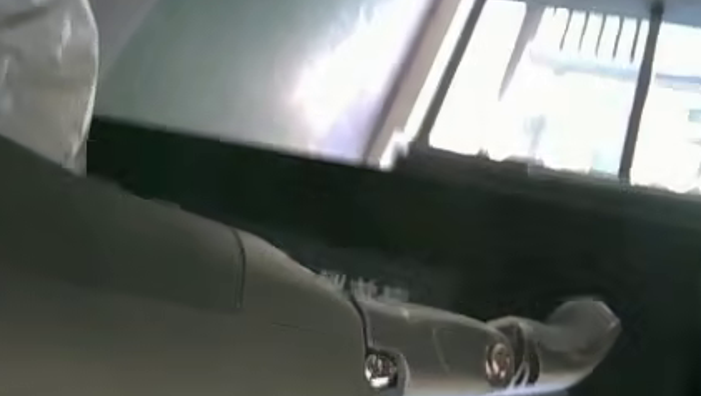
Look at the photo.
Input: What's the camera's distance to the spot at column 640, row 321? (in centimetres)
Output: 24.4cm.
Input: How far from the spot at column 492, row 242 is the spot at column 586, row 268? (in centimetres)
Output: 3.8cm.
Input: How far from the camera would you say the spot at column 546, row 272 is? (in centimetres)
Output: 26.4cm.
Input: What is the Euclidean distance between the spot at column 640, row 321 and the spot at column 556, row 238? (in centimetres)
Output: 4.4cm.
Input: the depth at the spot at column 492, row 242? (in centimetres)
Output: 27.6cm.
Input: How far does the camera sit from the spot at column 586, row 268? (in centimetres)
Output: 25.9cm.
Input: Can you tell how far the spot at column 556, row 238 is from the camera? (in centimetres)
Output: 26.9cm.
